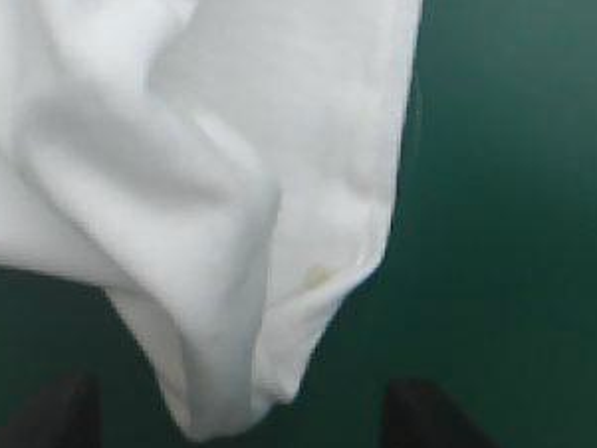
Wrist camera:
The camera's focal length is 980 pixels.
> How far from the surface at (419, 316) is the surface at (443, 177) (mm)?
23 mm
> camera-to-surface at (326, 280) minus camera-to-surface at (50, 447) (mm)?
59 mm
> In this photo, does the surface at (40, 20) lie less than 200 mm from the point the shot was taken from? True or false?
True
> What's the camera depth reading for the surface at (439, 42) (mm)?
147 mm
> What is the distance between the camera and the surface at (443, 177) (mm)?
152 mm
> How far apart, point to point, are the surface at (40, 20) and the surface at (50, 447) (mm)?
50 mm
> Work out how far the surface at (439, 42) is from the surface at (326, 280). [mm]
40 mm
